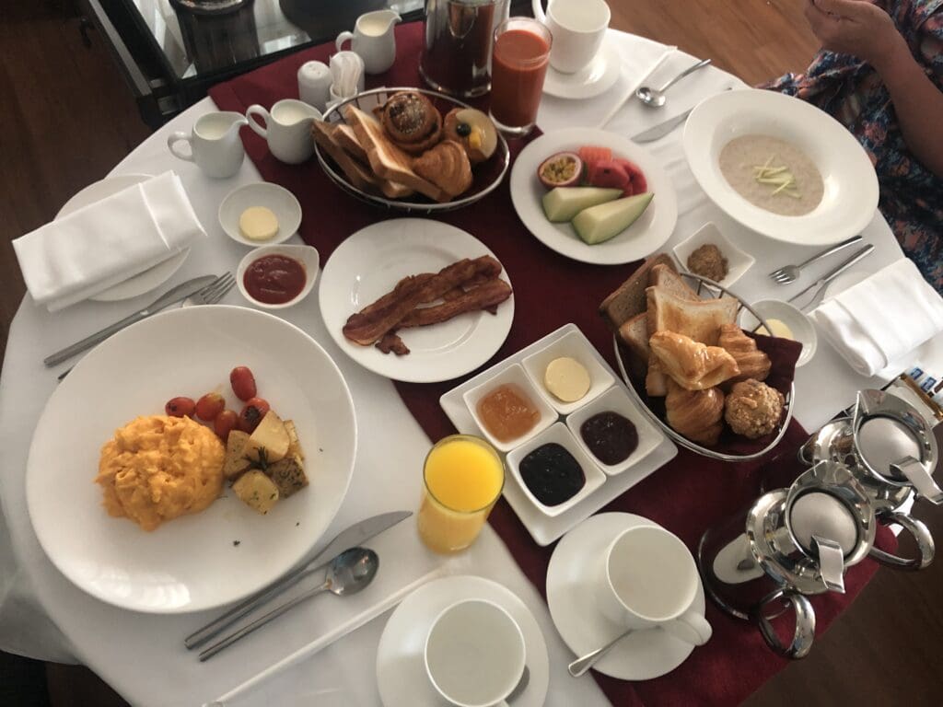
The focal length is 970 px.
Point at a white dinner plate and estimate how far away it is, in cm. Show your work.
Location: (227, 523)
Edge pixels: (54, 562), (323, 351)
Span in pixels = √((323 - 54)² + (562 - 351)²) = 342 px
Actual span ≈ 30.3 cm
Distance from the camera = focal length × actual span / span in pixels = 970 × 30.3 / 342 = 85.9 cm
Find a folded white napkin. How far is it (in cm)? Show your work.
Location: (108, 241)
Edge pixels: (25, 279), (189, 203)
Span in pixels = √((189 - 25)² + (279 - 203)²) = 181 px
Actual span ≈ 18.0 cm
Distance from the camera = focal length × actual span / span in pixels = 970 × 18.0 / 181 = 96.5 cm
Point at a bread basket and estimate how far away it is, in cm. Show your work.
Location: (416, 201)
Edge pixels: (316, 144), (499, 182)
Span in pixels = √((499 - 316)² + (182 - 144)²) = 187 px
Actual span ≈ 21.0 cm
Distance from the camera = focal length × actual span / span in pixels = 970 × 21.0 / 187 = 108.9 cm
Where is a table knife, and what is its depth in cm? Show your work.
Location: (302, 572)
Edge pixels: (185, 644), (411, 511)
Span in pixels = √((411 - 185)² + (644 - 511)²) = 262 px
Actual span ≈ 23.3 cm
Distance from the camera = focal length × actual span / span in pixels = 970 × 23.3 / 262 = 86.3 cm
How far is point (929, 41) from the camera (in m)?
1.198
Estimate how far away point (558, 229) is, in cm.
108.4
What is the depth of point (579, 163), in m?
1.103
